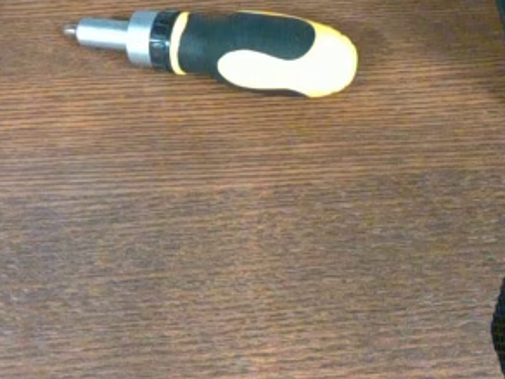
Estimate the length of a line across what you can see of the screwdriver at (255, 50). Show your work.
Physical span ≈ 11.7 cm
Edges: (68, 24), (356, 65)
Span in pixels = sqrt((356 - 68)^2 + (65 - 24)^2) = 291 px
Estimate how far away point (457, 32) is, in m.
0.231
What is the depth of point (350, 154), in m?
0.208
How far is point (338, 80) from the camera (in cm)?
20.1
